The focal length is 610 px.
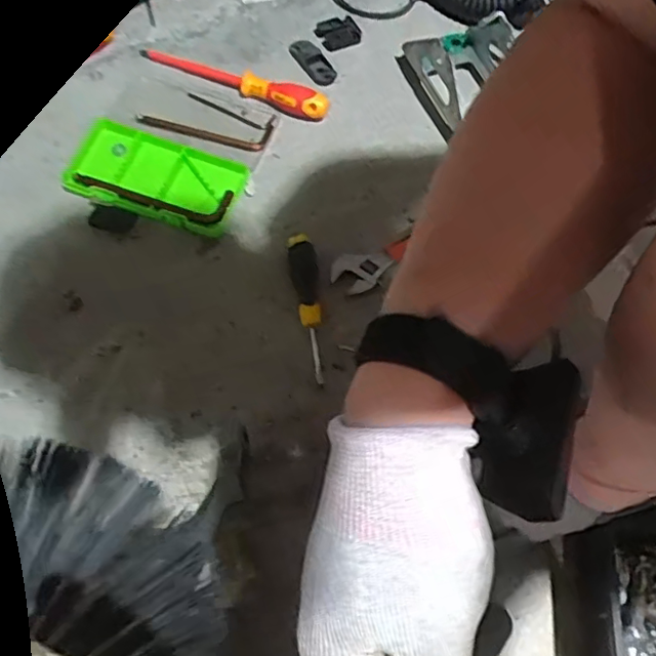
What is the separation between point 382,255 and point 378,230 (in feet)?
0.26

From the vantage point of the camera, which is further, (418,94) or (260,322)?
(418,94)

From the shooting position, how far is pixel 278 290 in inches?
25.11

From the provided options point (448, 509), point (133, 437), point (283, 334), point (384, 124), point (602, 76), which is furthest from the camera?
point (384, 124)

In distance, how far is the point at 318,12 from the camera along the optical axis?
2.622 feet

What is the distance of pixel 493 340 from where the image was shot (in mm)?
250

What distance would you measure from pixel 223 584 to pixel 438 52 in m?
0.60

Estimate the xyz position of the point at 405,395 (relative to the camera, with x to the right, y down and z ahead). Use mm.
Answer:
(29, 25, 231)

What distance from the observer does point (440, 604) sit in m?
0.21

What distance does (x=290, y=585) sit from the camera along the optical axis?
52.1 cm

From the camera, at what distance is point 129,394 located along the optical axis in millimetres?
584

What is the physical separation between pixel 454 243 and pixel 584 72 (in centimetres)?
10.0

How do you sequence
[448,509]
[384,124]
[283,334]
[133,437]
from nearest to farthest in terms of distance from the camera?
[448,509]
[133,437]
[283,334]
[384,124]

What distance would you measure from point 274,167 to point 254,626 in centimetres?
47.6

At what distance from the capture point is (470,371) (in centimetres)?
24.7

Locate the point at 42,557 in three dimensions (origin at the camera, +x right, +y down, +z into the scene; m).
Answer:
(-0.125, 0.100, 0.267)

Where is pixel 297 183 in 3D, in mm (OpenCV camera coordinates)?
(-35, -165, 701)

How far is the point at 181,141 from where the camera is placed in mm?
705

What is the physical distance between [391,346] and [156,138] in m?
0.55

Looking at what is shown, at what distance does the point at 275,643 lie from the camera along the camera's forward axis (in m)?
0.50

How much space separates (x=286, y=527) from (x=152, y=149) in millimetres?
441

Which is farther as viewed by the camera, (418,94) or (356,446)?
(418,94)

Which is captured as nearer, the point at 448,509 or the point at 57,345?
the point at 448,509
